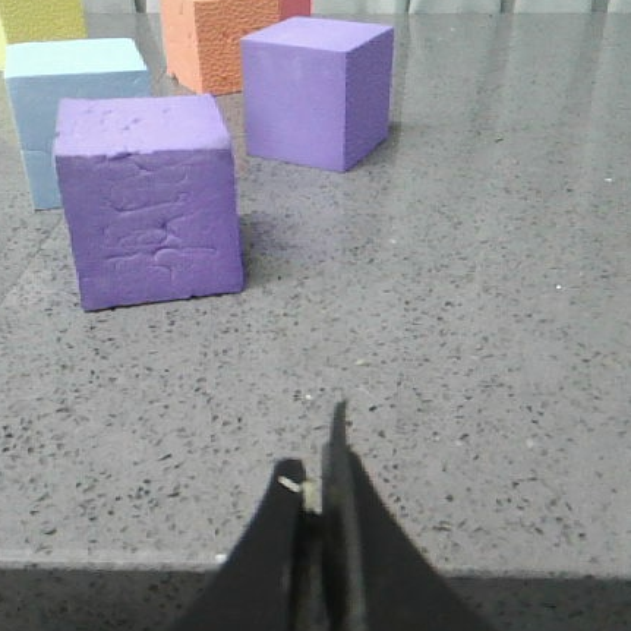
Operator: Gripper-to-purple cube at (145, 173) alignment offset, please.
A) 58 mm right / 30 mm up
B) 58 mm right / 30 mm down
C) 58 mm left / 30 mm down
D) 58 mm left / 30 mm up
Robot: D) 58 mm left / 30 mm up
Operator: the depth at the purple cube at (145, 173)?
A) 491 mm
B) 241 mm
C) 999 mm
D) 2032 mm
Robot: B) 241 mm
